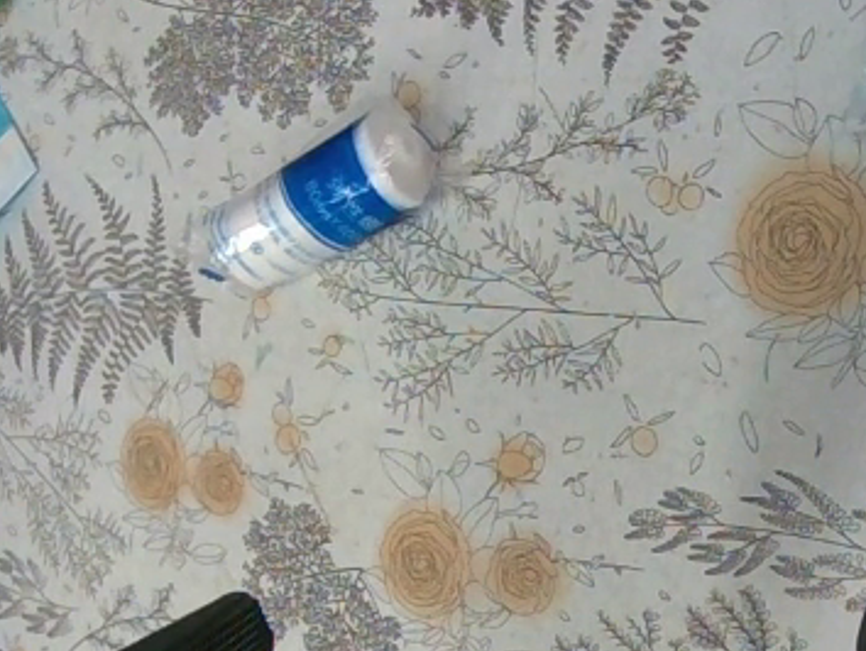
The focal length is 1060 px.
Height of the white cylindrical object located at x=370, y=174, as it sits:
3.3 centimetres
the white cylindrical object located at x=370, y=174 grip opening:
3.3 centimetres
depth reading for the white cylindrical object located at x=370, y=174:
34.2 centimetres
